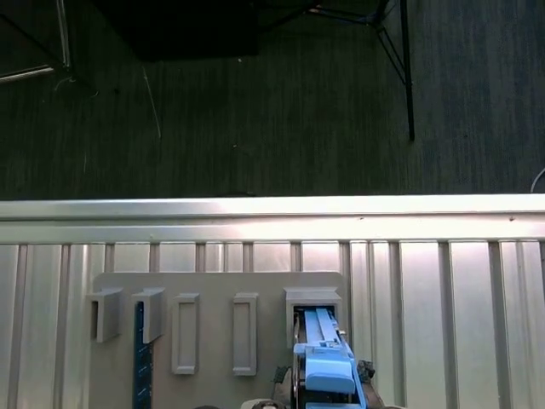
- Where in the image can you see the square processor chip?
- This image doesn't seem to have a square processor chip in it.
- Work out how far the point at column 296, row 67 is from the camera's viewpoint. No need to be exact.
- 1064 millimeters.
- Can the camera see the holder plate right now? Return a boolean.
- True
